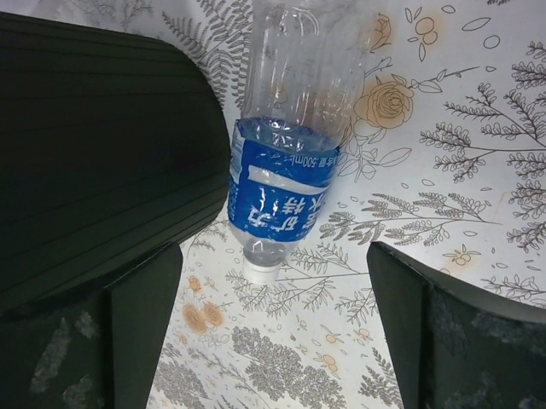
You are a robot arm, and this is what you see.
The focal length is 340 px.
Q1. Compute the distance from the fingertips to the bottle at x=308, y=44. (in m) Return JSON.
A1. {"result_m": 0.138}

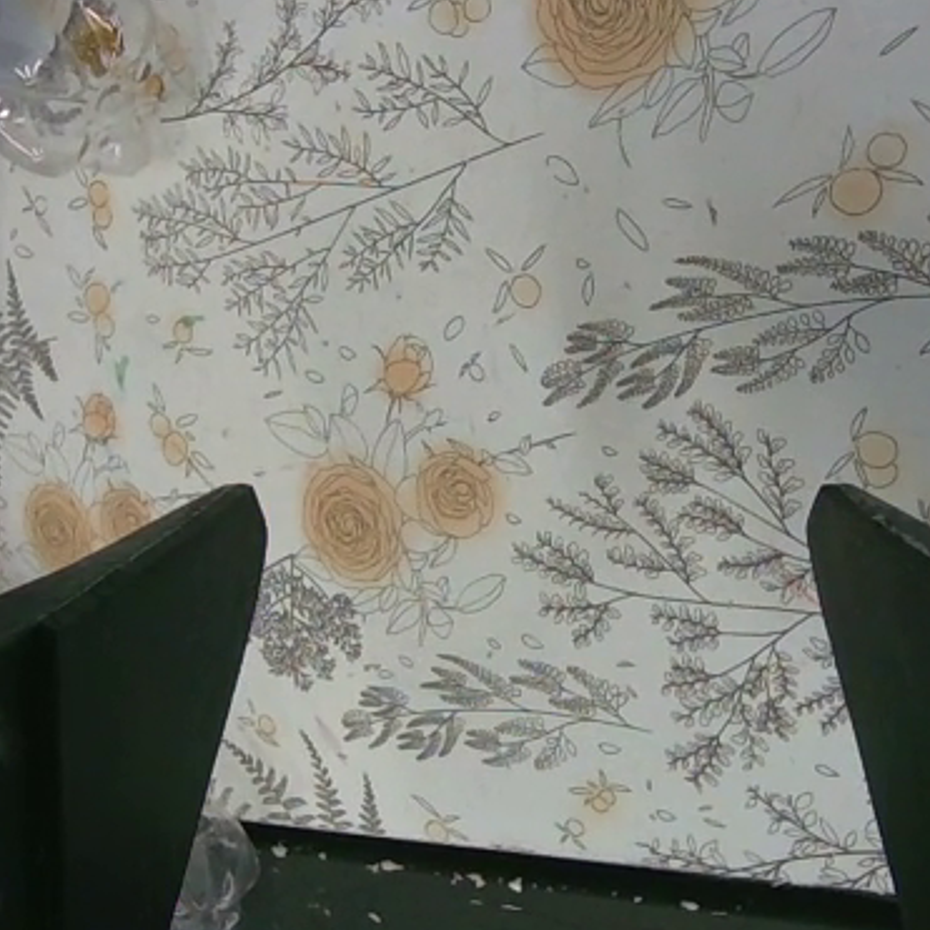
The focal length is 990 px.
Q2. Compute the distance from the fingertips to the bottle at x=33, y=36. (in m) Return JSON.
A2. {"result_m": 0.211}

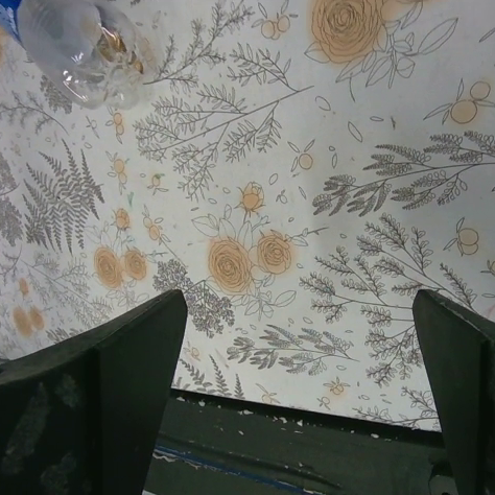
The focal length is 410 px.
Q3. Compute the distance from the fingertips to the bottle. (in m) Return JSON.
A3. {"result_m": 0.210}

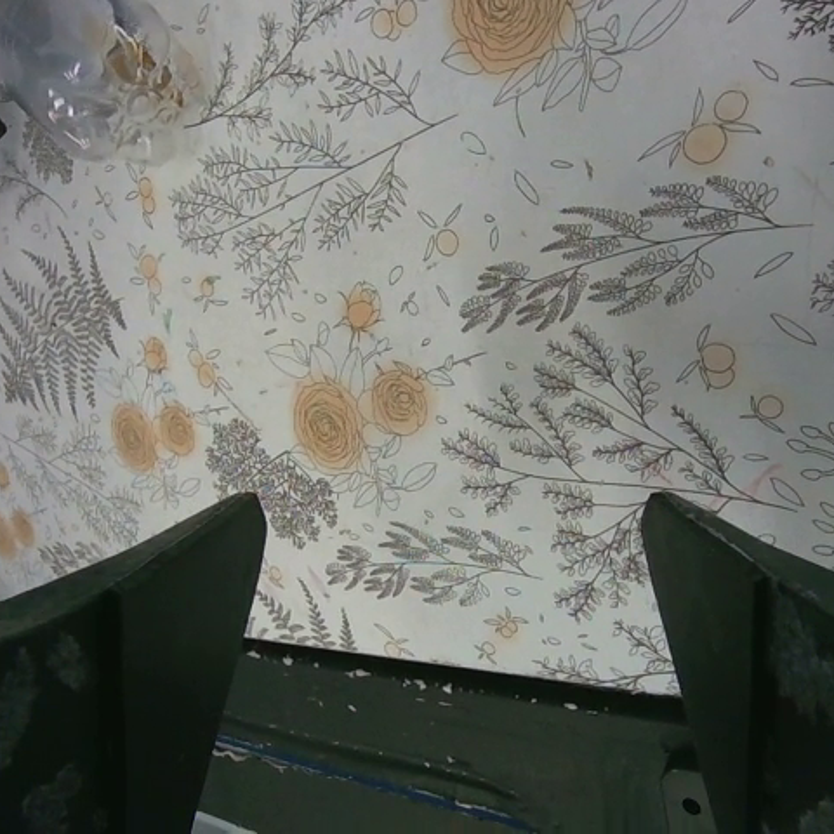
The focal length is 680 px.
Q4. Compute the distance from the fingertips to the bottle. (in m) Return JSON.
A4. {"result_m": 0.219}

